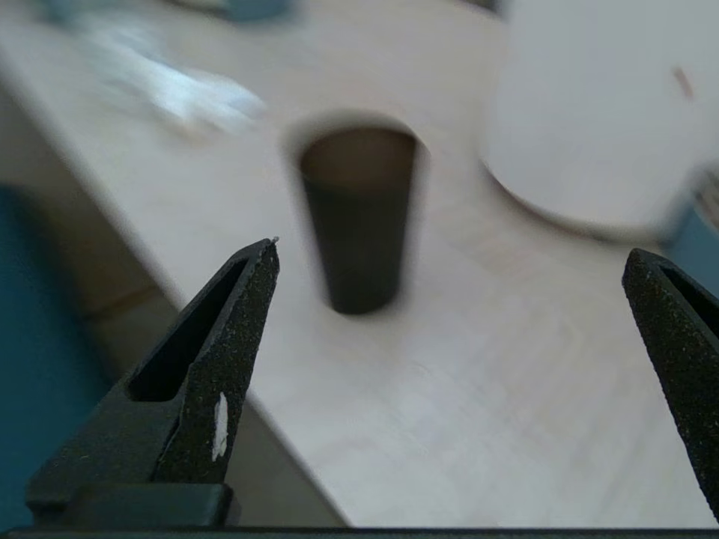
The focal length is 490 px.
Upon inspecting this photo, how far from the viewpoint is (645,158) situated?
13.44 inches

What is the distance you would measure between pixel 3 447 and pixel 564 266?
67.2cm

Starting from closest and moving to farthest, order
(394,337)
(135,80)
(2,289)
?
(394,337) < (135,80) < (2,289)

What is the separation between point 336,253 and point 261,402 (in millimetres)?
103

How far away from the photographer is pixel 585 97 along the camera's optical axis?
33.6 cm

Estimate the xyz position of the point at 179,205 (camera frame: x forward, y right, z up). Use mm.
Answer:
(469, -163, 59)

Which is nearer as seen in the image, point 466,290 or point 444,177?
point 466,290

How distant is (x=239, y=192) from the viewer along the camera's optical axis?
0.48 meters

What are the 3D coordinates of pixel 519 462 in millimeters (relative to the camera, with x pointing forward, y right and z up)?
(269, 91, -109)

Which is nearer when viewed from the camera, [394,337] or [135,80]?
[394,337]

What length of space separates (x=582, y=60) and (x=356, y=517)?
0.32 meters

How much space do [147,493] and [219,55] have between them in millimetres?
776

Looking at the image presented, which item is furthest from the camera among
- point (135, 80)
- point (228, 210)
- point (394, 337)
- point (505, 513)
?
point (135, 80)

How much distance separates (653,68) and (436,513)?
30.2 cm

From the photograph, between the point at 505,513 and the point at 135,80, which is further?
the point at 135,80

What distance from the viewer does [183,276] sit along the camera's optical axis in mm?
395

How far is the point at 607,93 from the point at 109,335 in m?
1.39

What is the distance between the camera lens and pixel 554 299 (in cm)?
36.1

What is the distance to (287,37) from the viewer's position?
0.78 m

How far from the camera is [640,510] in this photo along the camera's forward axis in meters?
0.24

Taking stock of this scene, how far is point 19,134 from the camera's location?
1046 millimetres

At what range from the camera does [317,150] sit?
304 millimetres

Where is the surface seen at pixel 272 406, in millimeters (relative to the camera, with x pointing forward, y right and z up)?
(304, -52, -84)
